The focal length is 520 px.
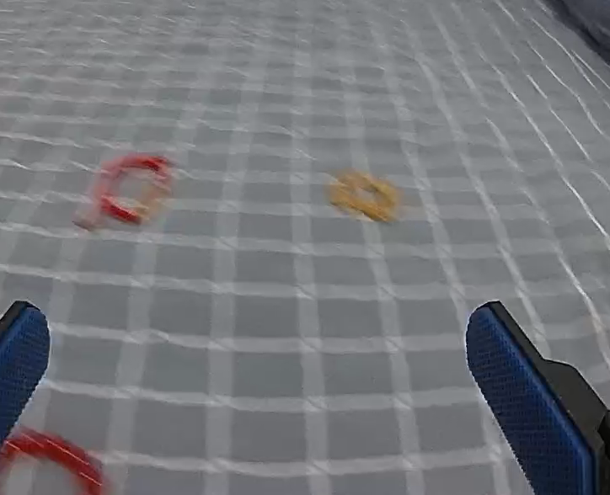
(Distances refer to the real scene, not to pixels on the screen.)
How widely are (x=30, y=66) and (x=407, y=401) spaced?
1.642 feet

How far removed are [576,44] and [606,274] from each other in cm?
53.1

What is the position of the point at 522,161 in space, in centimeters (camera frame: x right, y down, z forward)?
(20.4, -7.4, 45.0)

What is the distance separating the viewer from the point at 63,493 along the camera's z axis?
0.214m

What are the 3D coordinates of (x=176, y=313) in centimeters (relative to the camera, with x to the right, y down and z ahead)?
(-7.4, 4.0, 29.4)

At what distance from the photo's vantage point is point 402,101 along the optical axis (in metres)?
0.508

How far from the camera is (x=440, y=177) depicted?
1.368 feet

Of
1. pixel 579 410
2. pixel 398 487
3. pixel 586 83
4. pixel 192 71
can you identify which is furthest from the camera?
pixel 586 83

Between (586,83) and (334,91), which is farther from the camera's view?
(586,83)

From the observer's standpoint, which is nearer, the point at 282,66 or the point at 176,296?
the point at 176,296

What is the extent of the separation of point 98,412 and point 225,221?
0.157 metres

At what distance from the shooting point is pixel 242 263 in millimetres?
327

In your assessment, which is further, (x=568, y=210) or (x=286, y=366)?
(x=568, y=210)

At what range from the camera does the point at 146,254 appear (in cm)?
31.9

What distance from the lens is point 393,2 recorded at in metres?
0.717

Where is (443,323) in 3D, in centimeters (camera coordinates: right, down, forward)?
(8.5, 4.9, 31.2)

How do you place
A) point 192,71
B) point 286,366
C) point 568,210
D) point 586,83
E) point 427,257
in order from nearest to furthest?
point 286,366 < point 427,257 < point 568,210 < point 192,71 < point 586,83

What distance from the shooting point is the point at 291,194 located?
14.94 inches

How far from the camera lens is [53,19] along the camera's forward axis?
0.585m

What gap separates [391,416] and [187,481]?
110mm

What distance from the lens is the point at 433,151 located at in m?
0.445

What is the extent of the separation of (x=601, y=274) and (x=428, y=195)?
0.150 m

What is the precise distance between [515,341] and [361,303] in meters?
0.221
